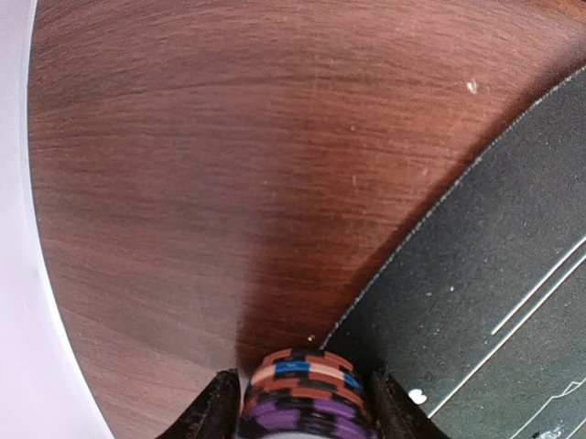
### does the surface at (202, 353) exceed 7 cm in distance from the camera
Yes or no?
yes

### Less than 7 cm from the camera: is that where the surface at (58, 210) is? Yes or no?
no

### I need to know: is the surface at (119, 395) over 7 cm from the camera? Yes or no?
yes

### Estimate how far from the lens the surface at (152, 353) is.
about 10.3 cm

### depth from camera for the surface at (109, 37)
about 7.1 cm

